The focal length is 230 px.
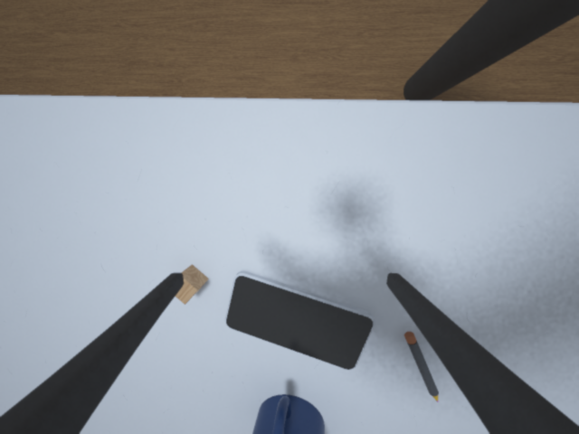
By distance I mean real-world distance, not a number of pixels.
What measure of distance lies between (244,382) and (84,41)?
1.215 meters

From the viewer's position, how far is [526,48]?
2.128 feet

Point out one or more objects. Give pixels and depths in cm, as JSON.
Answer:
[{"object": "block", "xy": [191, 283], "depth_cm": 23.1}, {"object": "phone", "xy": [298, 320], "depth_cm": 23.8}, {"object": "pen", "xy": [422, 364], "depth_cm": 22.6}]

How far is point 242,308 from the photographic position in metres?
0.245

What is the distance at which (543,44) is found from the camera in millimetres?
641

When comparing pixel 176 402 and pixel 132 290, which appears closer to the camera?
pixel 132 290

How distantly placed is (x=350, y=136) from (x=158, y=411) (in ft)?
1.387

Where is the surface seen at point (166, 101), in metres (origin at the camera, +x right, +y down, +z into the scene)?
(-0.112, -0.105, 0.213)

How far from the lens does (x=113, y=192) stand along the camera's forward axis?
0.246 meters

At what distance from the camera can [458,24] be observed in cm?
66.0

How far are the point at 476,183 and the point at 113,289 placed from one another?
389mm

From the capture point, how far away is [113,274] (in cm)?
27.3

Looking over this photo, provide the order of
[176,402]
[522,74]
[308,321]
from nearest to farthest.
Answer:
[308,321]
[176,402]
[522,74]

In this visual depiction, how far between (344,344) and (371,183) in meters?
0.163

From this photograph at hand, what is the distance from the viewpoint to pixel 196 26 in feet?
2.526

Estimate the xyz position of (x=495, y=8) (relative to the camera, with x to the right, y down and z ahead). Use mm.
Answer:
(285, -289, 323)

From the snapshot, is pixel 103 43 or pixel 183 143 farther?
pixel 103 43

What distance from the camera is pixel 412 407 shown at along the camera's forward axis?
0.251 meters
